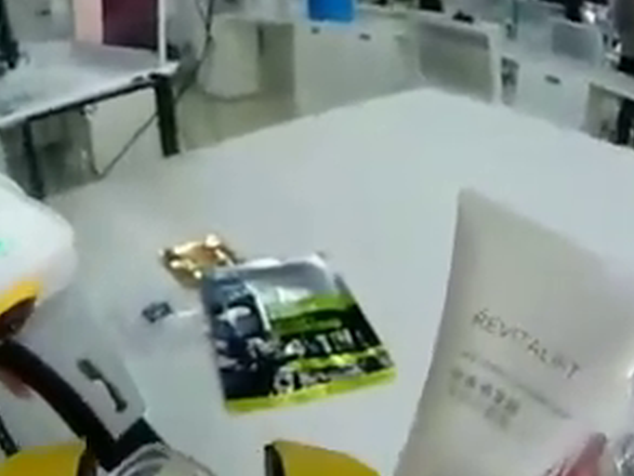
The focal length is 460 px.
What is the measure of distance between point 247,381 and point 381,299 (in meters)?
0.14

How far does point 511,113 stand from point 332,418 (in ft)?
3.09

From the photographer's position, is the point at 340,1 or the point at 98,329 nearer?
the point at 98,329

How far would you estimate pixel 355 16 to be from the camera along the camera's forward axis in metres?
2.96

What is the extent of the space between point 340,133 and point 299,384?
0.54 meters

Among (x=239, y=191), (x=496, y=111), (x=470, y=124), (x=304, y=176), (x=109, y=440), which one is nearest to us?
(x=109, y=440)

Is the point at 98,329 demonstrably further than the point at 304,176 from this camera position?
No

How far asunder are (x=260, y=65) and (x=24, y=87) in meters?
3.25

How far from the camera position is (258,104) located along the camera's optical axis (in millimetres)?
3526

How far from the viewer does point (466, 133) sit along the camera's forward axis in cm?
81.3

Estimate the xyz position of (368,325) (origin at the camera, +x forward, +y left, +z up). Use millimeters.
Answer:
(348, -41, -66)

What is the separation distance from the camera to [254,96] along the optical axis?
364.4 centimetres

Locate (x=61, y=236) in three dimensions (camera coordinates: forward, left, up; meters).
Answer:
(0.111, 0.069, 0.000)

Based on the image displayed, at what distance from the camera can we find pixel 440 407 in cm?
12.5

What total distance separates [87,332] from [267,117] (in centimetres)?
323.6

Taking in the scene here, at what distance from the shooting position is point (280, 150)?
26.61 inches

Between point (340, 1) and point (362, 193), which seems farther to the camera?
point (340, 1)

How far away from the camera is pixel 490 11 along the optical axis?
4368 millimetres

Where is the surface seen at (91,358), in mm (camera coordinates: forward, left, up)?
(163, 88, -49)

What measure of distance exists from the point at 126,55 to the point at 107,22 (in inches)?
3.49

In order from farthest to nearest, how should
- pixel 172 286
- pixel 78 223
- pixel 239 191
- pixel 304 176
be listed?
1. pixel 304 176
2. pixel 239 191
3. pixel 78 223
4. pixel 172 286

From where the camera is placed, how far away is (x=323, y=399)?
285 mm

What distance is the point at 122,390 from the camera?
0.17m
